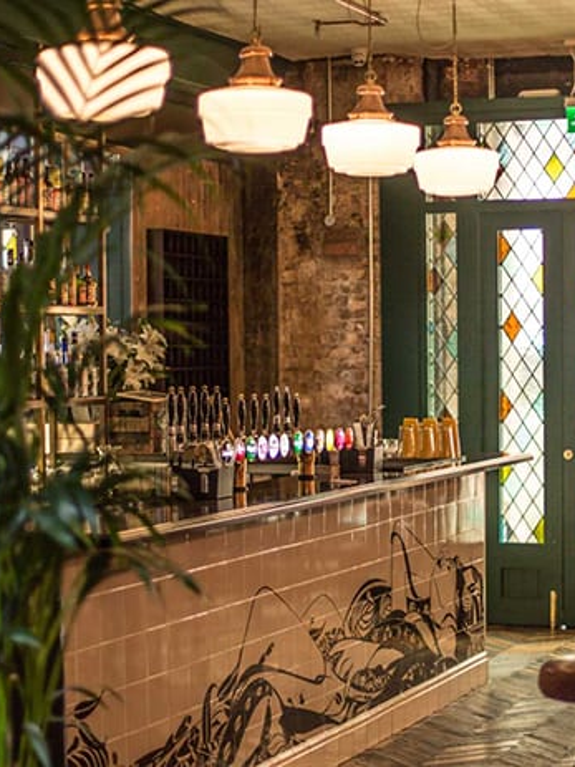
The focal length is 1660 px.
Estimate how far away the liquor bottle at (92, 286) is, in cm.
850.0
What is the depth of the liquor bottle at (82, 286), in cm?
843.8
